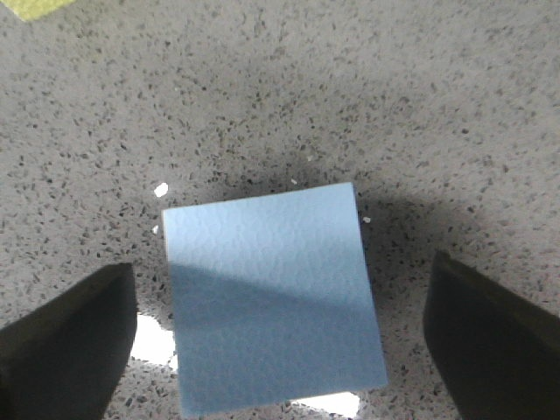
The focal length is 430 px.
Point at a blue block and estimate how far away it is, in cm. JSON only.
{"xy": [276, 324], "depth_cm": 12.6}
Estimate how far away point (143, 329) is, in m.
0.183
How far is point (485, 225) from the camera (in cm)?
19.3
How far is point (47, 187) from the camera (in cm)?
19.0
